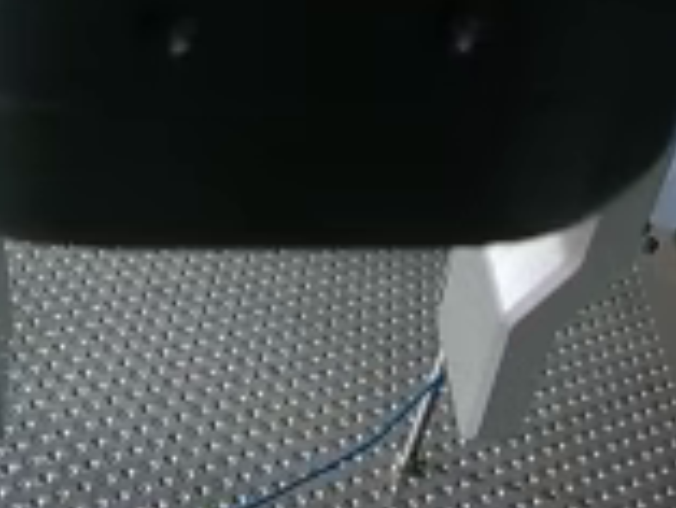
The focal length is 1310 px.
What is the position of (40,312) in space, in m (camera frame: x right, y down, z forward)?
(-0.180, 0.034, 0.782)

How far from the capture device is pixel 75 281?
821 millimetres

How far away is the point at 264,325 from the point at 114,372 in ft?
0.399

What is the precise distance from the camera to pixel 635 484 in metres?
0.780

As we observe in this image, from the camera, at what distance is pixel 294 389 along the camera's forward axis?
0.779m

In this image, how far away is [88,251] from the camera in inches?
33.67

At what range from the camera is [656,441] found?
827mm

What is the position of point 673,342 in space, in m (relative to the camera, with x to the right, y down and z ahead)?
(0.227, 0.062, 0.944)

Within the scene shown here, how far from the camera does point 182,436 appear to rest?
70.9 centimetres

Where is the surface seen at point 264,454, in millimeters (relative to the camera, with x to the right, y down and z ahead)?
(-39, 110, 715)

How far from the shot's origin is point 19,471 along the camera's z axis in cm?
64.9

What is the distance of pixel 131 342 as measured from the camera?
2.553ft

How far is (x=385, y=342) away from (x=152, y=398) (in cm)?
18.0

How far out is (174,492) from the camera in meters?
0.666
